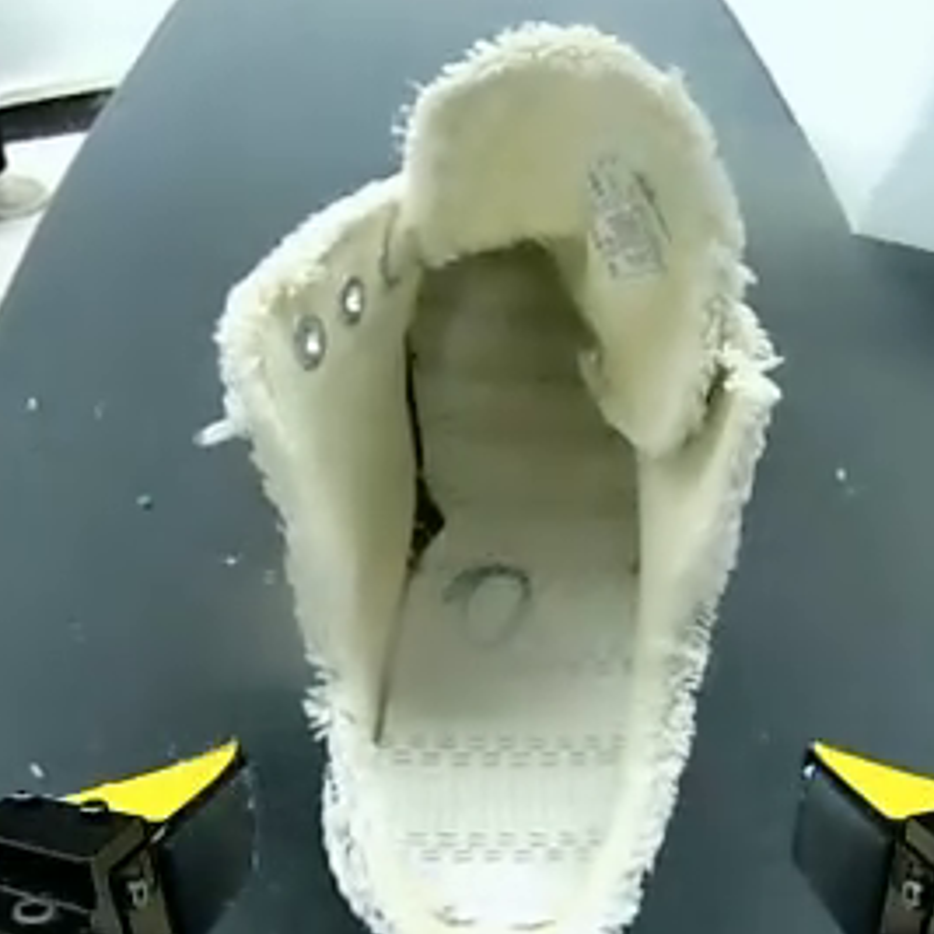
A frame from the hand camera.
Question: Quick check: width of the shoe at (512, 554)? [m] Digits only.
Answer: 0.088

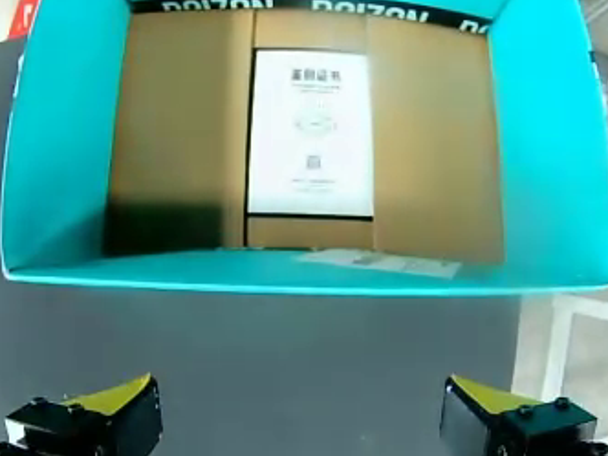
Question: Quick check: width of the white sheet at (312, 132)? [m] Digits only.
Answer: 0.112

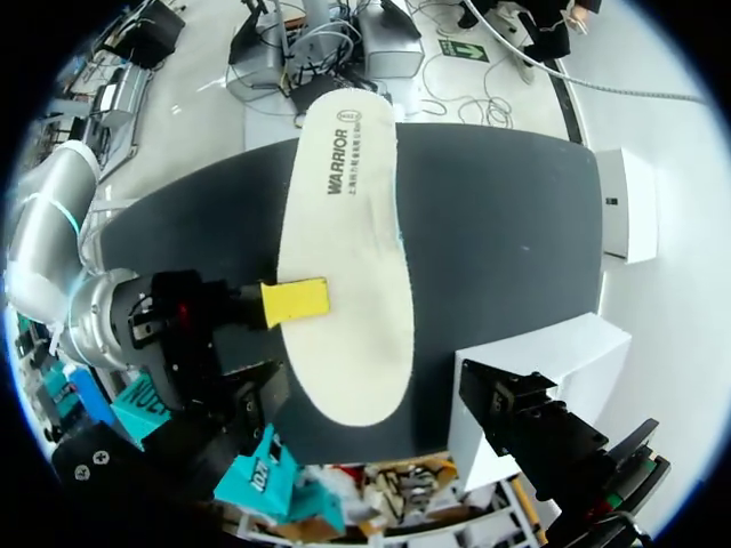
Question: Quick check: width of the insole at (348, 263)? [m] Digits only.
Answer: 0.079

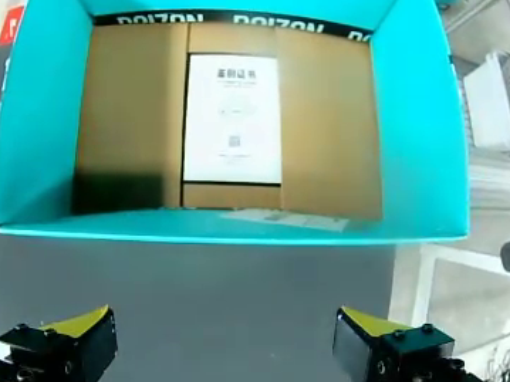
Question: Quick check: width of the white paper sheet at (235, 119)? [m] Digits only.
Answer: 0.112

